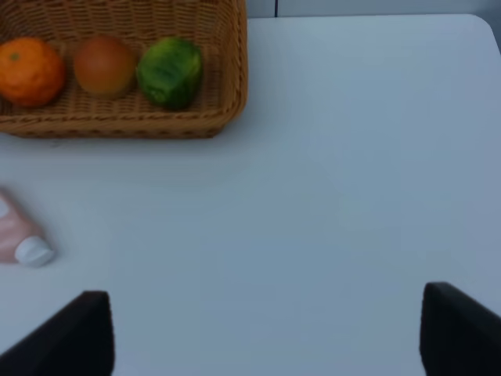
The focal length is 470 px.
Depth comparison between the tan basket located at (x=214, y=23) and the green fruit located at (x=169, y=68): which is farther? Checking the tan basket located at (x=214, y=23) against the green fruit located at (x=169, y=68), the farther from the camera turns out to be the tan basket.
How wide is the green fruit located at (x=169, y=68), for grasping purposes? To fit around the green fruit located at (x=169, y=68), the fingers should spread 6.3 cm.
Now find how far the tan basket located at (x=214, y=23) is from the orange located at (x=32, y=68). Going straight from the orange located at (x=32, y=68) to the tan basket located at (x=214, y=23) covers 20.3 cm.
